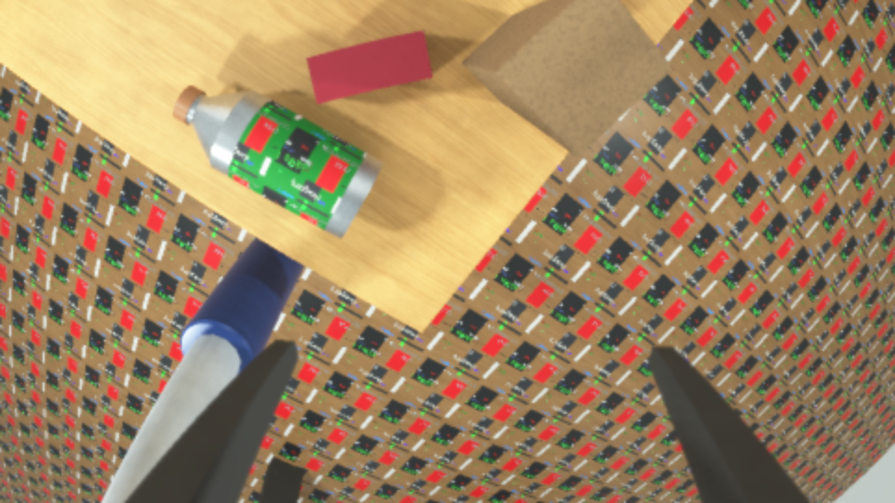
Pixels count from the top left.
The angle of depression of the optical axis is 65 degrees.
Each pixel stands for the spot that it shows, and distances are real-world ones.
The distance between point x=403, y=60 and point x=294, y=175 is 4.4 in.
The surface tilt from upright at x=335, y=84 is 90 degrees.
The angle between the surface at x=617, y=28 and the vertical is 90 degrees.
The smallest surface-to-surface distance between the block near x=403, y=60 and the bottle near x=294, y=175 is 0.7 in.
